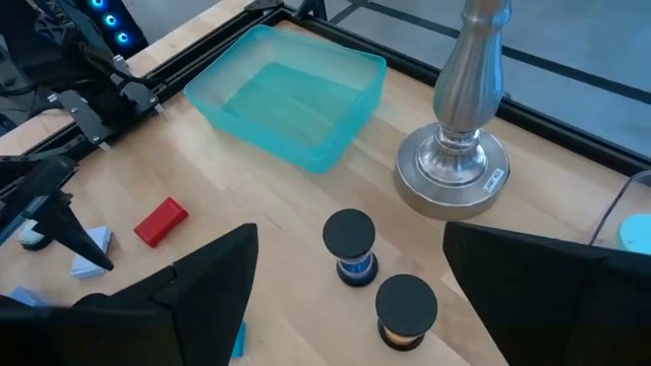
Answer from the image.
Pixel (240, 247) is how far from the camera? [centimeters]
About 9.0 cm.

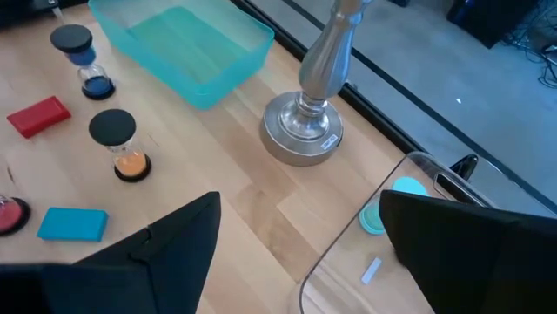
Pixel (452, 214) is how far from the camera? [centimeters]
About 7.4 cm.

